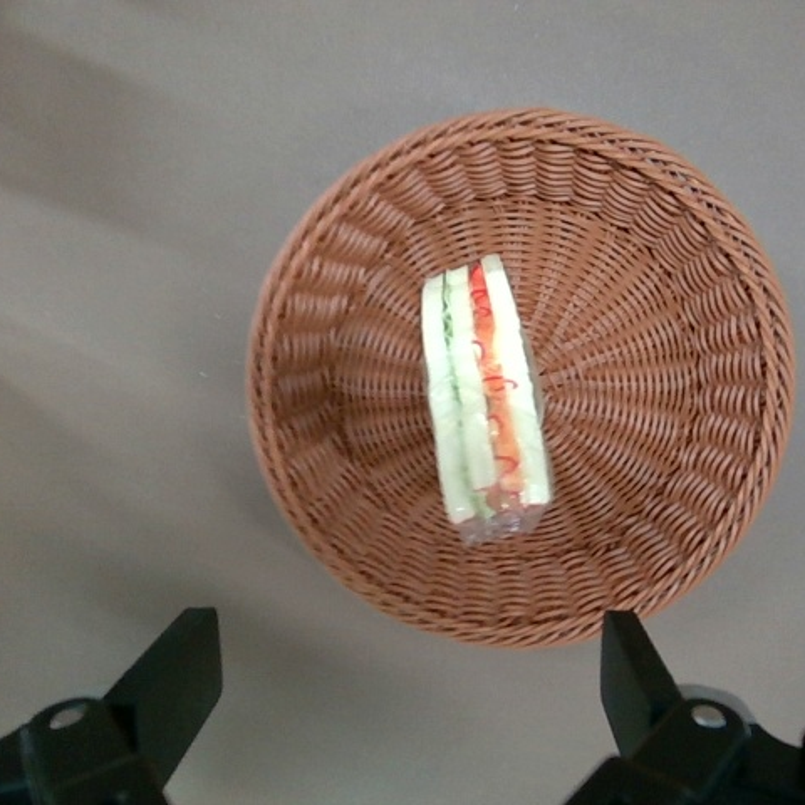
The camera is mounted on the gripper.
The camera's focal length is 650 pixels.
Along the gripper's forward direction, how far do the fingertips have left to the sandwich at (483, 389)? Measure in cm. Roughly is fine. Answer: 15
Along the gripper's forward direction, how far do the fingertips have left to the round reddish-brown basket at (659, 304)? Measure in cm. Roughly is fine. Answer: 23
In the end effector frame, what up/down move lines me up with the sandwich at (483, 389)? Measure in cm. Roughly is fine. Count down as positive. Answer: -4
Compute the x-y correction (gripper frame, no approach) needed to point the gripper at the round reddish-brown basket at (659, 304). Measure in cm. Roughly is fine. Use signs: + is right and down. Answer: [13, -8]
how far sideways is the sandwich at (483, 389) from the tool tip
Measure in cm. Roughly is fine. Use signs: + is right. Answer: 2
